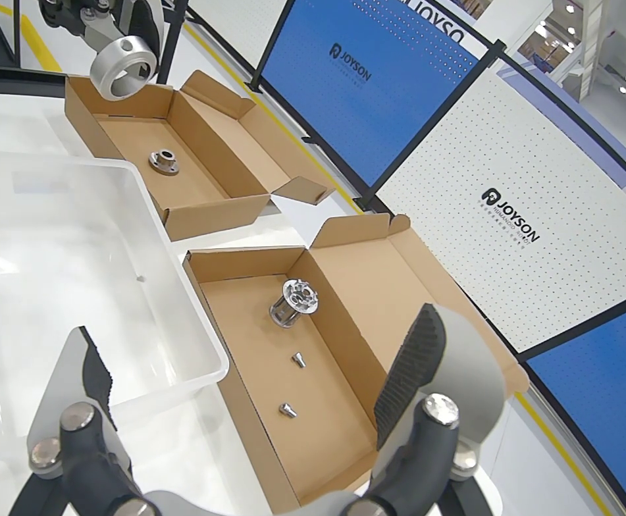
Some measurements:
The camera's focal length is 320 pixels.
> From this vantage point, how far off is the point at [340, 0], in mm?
2242 mm
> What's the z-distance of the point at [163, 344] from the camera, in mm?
336 mm
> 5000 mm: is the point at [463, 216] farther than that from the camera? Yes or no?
No
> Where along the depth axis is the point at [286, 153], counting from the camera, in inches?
29.9 in
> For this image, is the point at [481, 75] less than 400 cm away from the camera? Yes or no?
Yes
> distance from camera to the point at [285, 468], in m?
0.331 m
